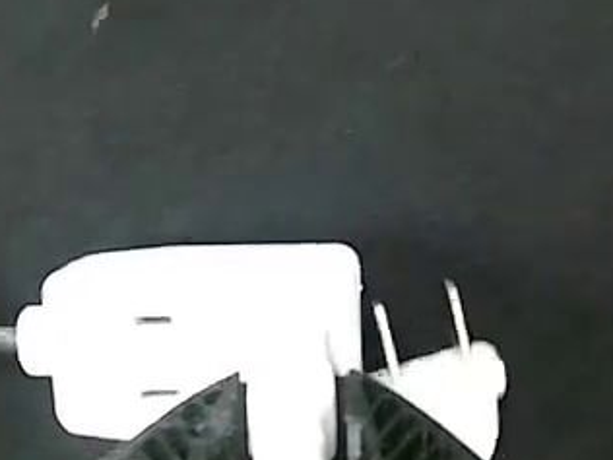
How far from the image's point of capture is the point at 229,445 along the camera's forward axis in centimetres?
11.6

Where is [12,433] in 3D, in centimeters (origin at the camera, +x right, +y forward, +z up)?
(-5.5, 16.6, -3.8)

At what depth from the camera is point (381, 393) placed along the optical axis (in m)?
0.127

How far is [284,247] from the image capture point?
145 millimetres

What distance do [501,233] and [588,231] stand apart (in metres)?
0.015

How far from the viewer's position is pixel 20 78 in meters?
0.157

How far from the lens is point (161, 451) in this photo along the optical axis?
112mm

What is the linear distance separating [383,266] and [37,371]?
0.202ft

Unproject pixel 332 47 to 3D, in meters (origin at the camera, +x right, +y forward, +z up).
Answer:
(0.005, 0.153, 0.031)

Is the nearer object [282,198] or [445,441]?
[445,441]

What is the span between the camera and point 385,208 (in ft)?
0.511

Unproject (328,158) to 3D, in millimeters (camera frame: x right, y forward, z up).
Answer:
(4, 155, 13)

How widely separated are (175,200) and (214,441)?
0.185 ft

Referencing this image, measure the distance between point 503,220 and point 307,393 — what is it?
0.053 m

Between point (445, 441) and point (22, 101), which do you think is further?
point (22, 101)

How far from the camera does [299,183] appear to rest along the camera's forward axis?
156mm

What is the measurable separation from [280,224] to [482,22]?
1.92 inches

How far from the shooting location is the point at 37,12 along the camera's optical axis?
0.155 metres

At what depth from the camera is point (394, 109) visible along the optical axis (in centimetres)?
15.3

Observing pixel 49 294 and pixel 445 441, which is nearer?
pixel 445 441

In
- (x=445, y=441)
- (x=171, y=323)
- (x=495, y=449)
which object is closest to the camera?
(x=445, y=441)

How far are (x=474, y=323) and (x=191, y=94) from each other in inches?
2.54

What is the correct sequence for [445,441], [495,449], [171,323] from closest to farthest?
[445,441], [171,323], [495,449]
